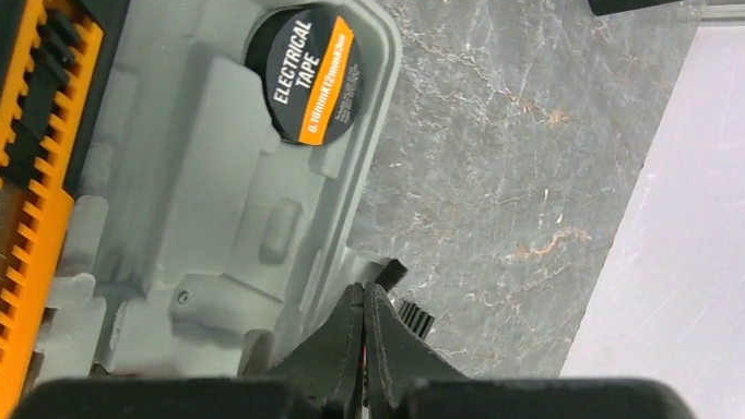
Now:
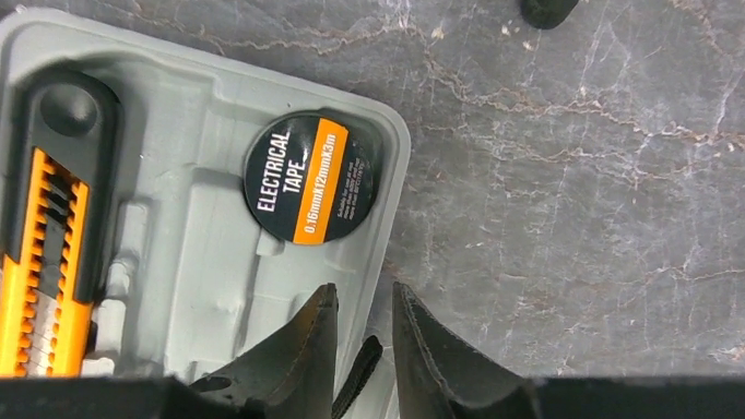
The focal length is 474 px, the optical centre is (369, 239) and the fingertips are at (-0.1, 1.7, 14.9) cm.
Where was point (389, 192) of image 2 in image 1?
[381, 103]
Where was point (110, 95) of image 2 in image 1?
out of view
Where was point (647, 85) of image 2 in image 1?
[496, 52]
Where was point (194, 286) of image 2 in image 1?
[200, 182]
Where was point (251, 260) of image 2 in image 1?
[257, 156]
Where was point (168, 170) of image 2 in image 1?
[161, 38]
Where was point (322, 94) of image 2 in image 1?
out of view
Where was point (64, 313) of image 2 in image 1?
[50, 207]
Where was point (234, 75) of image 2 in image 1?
out of view
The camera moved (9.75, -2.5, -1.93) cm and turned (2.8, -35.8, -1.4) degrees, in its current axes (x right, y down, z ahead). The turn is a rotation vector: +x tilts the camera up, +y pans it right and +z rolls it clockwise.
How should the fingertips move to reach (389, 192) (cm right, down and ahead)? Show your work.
Match in image 1: (381, 103)
Lens distortion: small
With the camera's turn undone = (381, 103) rotated by (-2.8, 35.8, 1.4) degrees = (731, 102)
Shift in x = 731 - 389 = 342 px
Pixels from centre = 731 - 369 = 362 px
Depth = (focal length * move right - pixels from centre * move ahead) / shift = (474 * 9.75 - 362 * (-1.93)) / 342 = (4621.5 - (-698.66)) / 342 = 5320.16 / 342 = 15.6 cm
Right of the camera = (x - centre x) * depth / focal length = (389 - 369) * 15.6 / 474 = 0.7 cm
Down from the camera = (y - centre y) * depth / focal length = (192 - 239) * 15.6 / 474 = -1.5 cm
Offset = (right, down, depth) - fingertips = (0.7, -1.5, 15.6) - (-0.1, 1.7, 14.9) = (0.8, -3.2, 0.7) cm
Between the fingers? no
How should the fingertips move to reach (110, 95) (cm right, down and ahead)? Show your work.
Match in image 1: out of view, so can't triangulate
Depth ~ 13.6 cm
Right of the camera = (x - centre x) * depth / focal length = (110 - 369) * 13.6 / 474 = -7.4 cm
Down from the camera = (y - centre y) * depth / focal length = (95 - 239) * 13.6 / 474 = -4.1 cm
Offset = (right, down, depth) - fingertips = (-7.4, -4.1, 13.6) - (-0.1, 1.7, 14.9) = (-7.3, -5.8, -1.3) cm
Between the fingers? no
